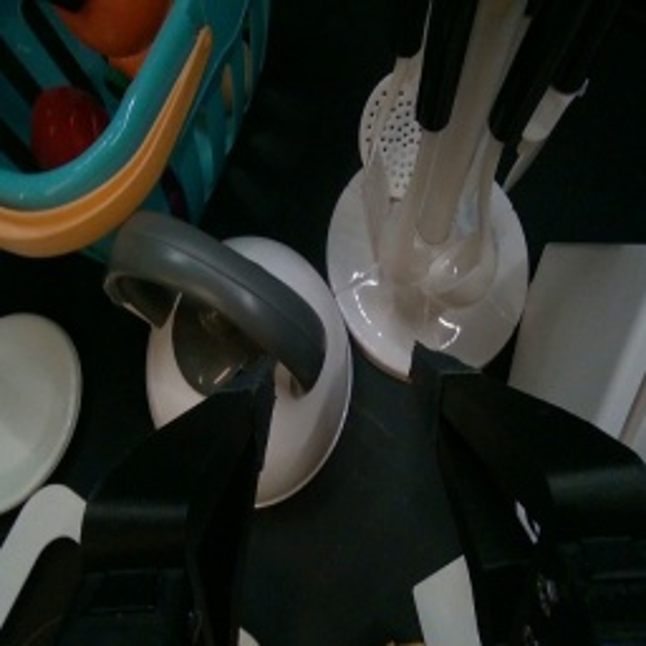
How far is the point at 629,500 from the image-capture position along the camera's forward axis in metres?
0.07

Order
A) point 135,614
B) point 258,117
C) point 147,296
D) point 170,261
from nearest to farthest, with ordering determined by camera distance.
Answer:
point 135,614
point 170,261
point 147,296
point 258,117

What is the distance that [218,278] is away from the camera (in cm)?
15.0

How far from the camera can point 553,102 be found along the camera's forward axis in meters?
0.15

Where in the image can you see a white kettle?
(215, 379)

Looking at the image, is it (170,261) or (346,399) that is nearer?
(170,261)

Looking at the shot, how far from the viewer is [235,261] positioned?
154 millimetres

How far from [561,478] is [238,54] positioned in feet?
0.80

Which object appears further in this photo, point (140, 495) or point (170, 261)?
point (170, 261)

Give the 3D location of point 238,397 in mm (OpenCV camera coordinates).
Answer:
(-24, 14, 111)

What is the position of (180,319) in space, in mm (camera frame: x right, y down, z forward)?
(-72, -5, 199)

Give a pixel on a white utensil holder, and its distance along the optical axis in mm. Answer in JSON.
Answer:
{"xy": [430, 266], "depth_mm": 220}

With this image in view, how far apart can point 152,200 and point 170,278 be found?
6.8 cm

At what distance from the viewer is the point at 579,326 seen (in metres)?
0.17

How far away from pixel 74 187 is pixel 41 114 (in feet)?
0.54

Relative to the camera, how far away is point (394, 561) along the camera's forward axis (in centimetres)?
23.0

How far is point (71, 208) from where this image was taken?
6.24 inches

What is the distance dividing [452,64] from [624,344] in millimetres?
94

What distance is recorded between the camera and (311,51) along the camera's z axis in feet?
1.11
